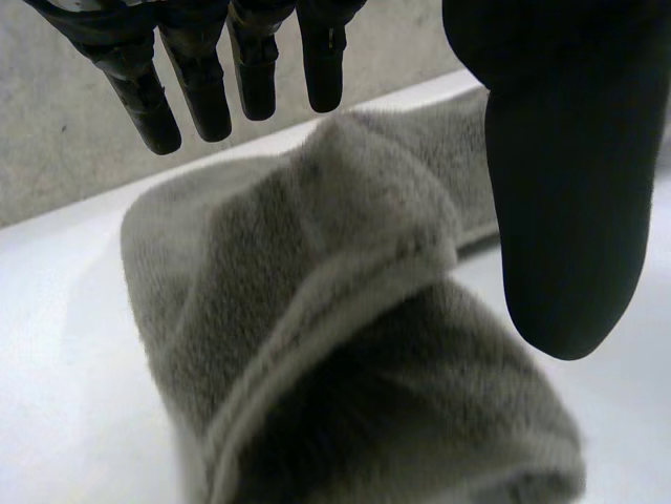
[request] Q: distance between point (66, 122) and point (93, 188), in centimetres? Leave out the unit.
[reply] 9.6
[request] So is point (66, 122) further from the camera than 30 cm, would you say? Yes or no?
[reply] yes
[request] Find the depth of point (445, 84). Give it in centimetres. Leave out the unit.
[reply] 75.2
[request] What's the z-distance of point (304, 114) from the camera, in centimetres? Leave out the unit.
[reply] 71.5
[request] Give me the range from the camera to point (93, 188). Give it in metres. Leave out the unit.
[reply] 0.609
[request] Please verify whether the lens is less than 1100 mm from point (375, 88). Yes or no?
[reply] yes
